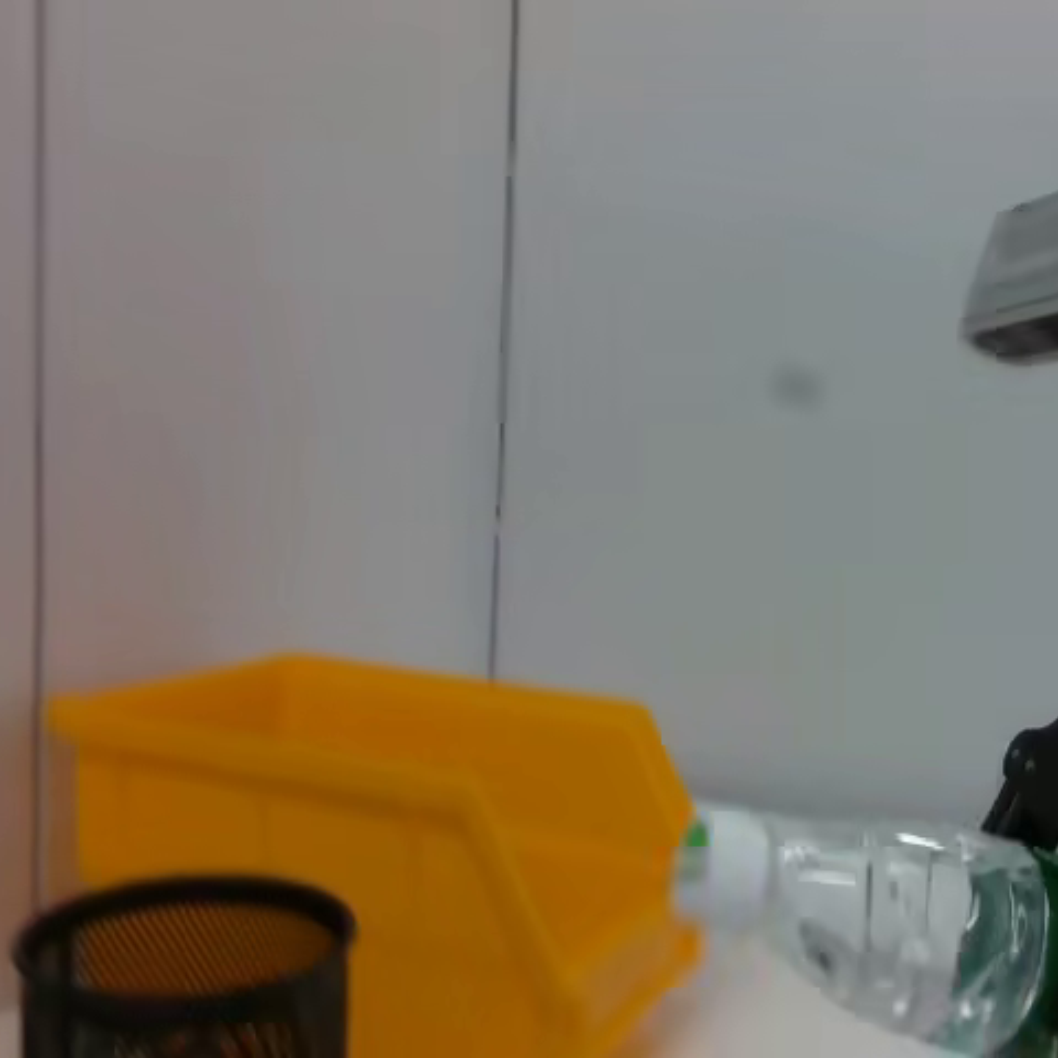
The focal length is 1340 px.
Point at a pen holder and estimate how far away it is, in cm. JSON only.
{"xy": [184, 962], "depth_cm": 37.6}
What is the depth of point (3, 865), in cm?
52.3
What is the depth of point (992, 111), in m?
0.79
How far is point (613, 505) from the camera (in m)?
0.87
